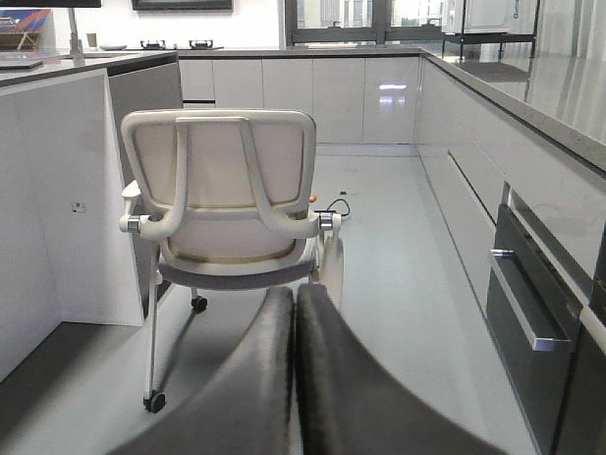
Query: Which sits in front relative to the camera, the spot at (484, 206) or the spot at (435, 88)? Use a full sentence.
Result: The spot at (484, 206) and the spot at (435, 88) differ in depth, and the closer of them is the spot at (484, 206).
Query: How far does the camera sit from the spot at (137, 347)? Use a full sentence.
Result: The spot at (137, 347) has a depth from the camera of 1.63 metres.
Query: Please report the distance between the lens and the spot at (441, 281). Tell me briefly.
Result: The depth of the spot at (441, 281) is 1.99 metres.
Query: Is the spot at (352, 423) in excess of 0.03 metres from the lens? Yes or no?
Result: yes
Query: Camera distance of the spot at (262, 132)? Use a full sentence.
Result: In this image, the depth of the spot at (262, 132) is roughly 1.02 metres.
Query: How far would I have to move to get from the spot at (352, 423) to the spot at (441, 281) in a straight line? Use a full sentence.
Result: The vector from the spot at (352, 423) to the spot at (441, 281) has a length of 2.02 metres.
